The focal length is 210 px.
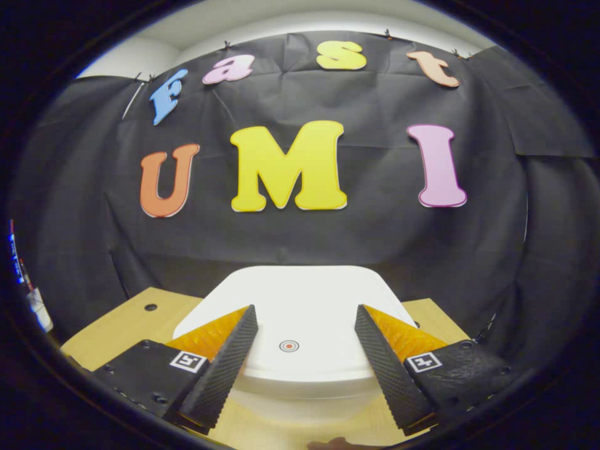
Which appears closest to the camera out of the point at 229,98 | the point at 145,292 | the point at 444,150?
the point at 444,150

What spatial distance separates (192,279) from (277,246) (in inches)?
14.56

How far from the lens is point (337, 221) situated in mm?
554

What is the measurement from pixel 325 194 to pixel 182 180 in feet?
1.633

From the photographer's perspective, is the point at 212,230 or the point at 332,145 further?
the point at 212,230

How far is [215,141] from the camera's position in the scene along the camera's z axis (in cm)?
58.4

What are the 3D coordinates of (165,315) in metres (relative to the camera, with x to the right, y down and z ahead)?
(-0.466, 0.341, 0.502)

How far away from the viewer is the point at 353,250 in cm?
55.2

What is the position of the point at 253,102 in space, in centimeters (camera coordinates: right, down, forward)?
(-16.1, -47.1, 54.5)

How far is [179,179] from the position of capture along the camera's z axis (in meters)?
0.607

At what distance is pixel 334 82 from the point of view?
50.5 cm

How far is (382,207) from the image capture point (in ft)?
1.715

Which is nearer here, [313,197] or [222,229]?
[313,197]

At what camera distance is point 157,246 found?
0.637m

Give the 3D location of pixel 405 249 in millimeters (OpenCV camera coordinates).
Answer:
(310, 78, 527)

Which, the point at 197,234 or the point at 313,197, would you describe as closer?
the point at 313,197

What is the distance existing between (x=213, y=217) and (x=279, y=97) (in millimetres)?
499

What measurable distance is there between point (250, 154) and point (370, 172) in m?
0.360

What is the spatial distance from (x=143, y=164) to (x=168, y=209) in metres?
0.288

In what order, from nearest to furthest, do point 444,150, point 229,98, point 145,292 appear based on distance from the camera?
point 444,150 → point 229,98 → point 145,292

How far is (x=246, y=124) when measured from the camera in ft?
1.827

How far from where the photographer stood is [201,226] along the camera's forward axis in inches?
24.15
